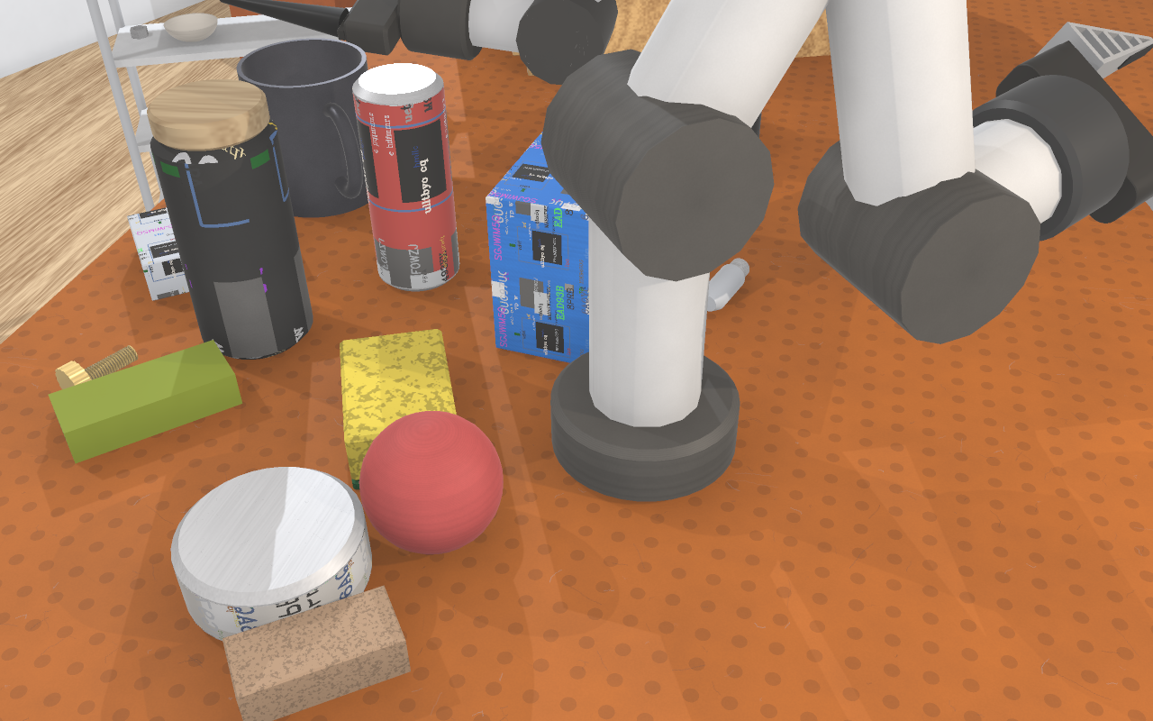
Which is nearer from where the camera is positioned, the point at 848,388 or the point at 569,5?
the point at 848,388

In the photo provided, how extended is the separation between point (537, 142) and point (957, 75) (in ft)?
0.852

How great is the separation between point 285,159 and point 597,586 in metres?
0.405

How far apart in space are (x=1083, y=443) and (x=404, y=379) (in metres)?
0.359

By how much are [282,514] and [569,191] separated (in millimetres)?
195

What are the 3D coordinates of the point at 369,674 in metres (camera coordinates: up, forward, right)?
(-0.131, 0.456, -0.086)

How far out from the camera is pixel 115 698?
45.7cm

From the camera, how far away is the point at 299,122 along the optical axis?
732 millimetres

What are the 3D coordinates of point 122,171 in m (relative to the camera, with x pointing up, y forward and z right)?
(0.423, 2.444, -1.017)

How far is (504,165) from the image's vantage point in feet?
2.747

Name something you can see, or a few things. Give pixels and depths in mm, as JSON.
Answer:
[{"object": "can", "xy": [270, 549], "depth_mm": 476}, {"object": "plug", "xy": [726, 283], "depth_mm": 675}]

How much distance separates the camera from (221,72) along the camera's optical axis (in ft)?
9.474

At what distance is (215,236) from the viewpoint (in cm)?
58.6

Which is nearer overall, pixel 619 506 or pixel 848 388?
pixel 619 506

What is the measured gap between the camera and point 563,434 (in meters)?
0.546

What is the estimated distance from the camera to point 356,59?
0.777 m

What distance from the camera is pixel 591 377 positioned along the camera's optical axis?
54.9 cm

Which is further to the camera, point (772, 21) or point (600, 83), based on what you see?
point (600, 83)
